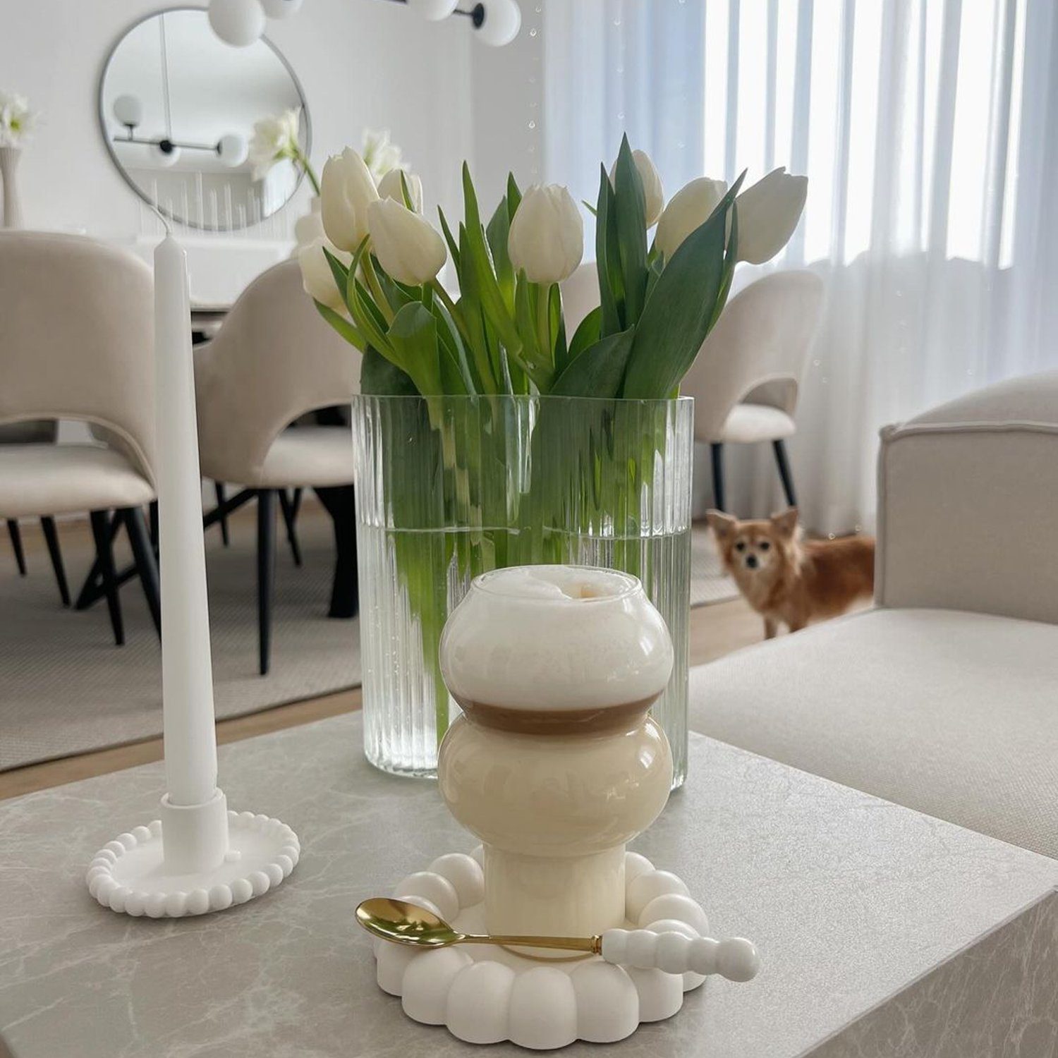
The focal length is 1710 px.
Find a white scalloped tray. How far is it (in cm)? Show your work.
Location: (524, 982)
Edge pixels: (378, 966), (702, 975)
Span in the image = √((702 − 378)² + (975 − 966)²) = 324 px
True span ≈ 12.7 cm
Distance from the camera = focal length × true span ÷ span in the image = 1710 × 12.7 ÷ 324 = 67.0 cm
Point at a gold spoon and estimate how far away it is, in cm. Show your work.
Location: (604, 944)
Edge pixels: (357, 918), (759, 963)
Span in the image = √((759 − 357)² + (963 − 918)²) = 405 px
True span ≈ 15.6 cm
Distance from the camera = focal length × true span ÷ span in the image = 1710 × 15.6 ÷ 405 = 65.9 cm
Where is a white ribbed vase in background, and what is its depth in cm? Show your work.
Location: (501, 520)
Edge pixels: (362, 630), (692, 408)
Span in the image = √((692 − 362)² + (630 − 408)²) = 398 px
True span ≈ 20.5 cm
Distance from the camera = focal length × true span ÷ span in the image = 1710 × 20.5 ÷ 398 = 88.1 cm
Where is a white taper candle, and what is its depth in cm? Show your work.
Location: (180, 539)
Edge pixels: (167, 235), (192, 802)
Span in the image = √((192 − 167)² + (802 − 235)²) = 568 px
True span ≈ 24.0 cm
Distance from the camera = focal length × true span ÷ span in the image = 1710 × 24.0 ÷ 568 = 72.3 cm
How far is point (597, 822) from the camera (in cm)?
66.5
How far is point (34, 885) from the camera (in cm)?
79.2
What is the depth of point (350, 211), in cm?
86.1
